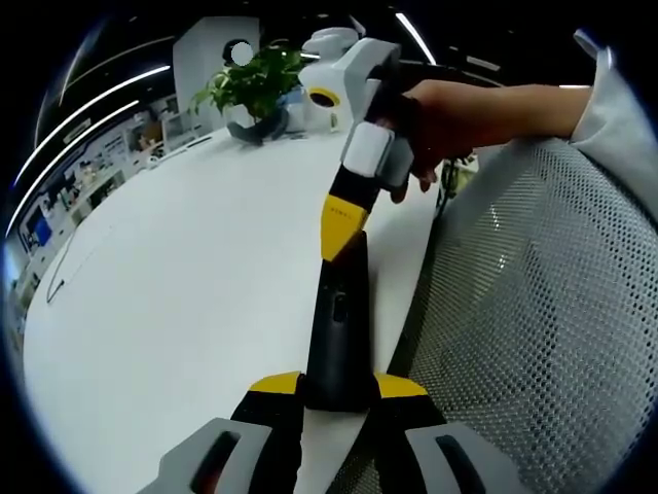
Order point (287,157) and point (349,446) by distance to the camera: which is closest? Reply in plain English. Answer: Point (349,446) is nearer the lens.
Order point (402,384) and point (277,79) by distance to the camera: which is closest? Reply in plain English. Answer: Point (402,384) is nearer the lens.
Order point (297,159) and point (285,101) by distance to the camera: which is closest? Reply in plain English. Answer: Point (297,159) is nearer the lens.
How far are point (277,79) and point (395,364) from each other? Reply in plain English. Answer: Straight line: 683 mm.
What's the camera depth reading for point (395,364)? Reply in plain English. Answer: Close to 129 mm.
Please give distance of point (287,157) from point (349,446). Reply in plain English. Answer: Straight line: 442 mm.
